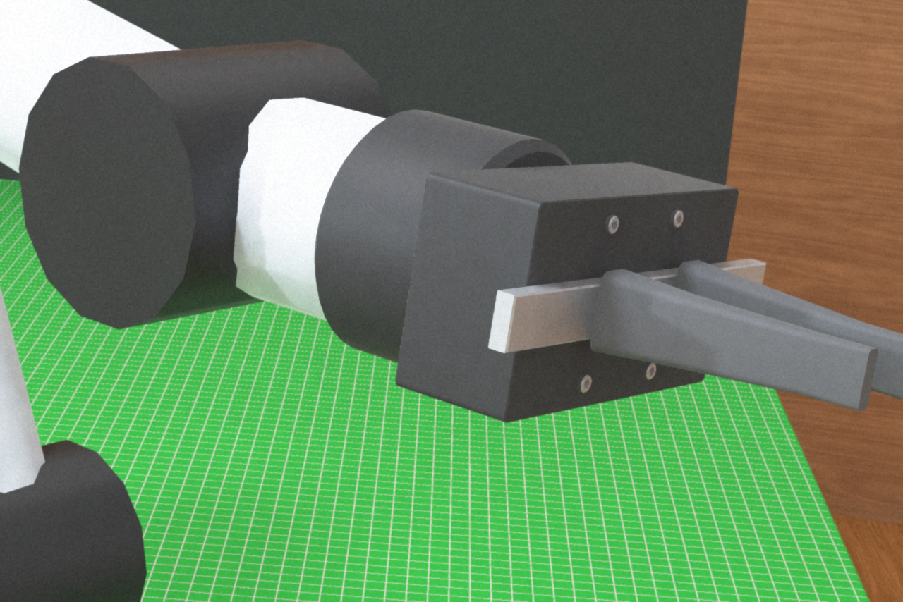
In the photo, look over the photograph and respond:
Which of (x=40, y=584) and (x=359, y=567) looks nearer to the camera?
(x=40, y=584)

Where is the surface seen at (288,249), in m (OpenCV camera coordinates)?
(-0.047, -0.015, 0.642)

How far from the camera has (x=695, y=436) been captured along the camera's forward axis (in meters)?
1.486

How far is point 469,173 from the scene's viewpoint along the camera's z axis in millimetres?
593

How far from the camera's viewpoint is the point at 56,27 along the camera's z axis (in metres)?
0.724

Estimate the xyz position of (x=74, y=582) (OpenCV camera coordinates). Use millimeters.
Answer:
(-139, 104, 824)

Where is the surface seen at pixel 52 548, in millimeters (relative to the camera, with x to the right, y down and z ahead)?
(-146, 91, 817)

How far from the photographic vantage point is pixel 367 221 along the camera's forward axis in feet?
2.026

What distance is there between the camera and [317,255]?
2.061 feet

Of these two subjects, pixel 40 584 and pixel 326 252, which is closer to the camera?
pixel 326 252

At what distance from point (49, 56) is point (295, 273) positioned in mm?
130

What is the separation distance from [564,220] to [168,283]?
136 mm

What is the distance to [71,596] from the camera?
823mm

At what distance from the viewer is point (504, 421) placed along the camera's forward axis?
57.6 cm

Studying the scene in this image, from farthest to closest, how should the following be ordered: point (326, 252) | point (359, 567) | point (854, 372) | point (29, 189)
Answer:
1. point (359, 567)
2. point (29, 189)
3. point (326, 252)
4. point (854, 372)

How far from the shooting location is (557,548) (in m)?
1.267

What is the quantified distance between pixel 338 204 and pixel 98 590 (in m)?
0.269

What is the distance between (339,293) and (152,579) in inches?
22.88

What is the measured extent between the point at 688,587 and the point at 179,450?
338mm

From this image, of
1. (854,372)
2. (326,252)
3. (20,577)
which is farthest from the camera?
(20,577)

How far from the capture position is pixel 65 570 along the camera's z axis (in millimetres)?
821

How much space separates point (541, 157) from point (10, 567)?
0.948 ft
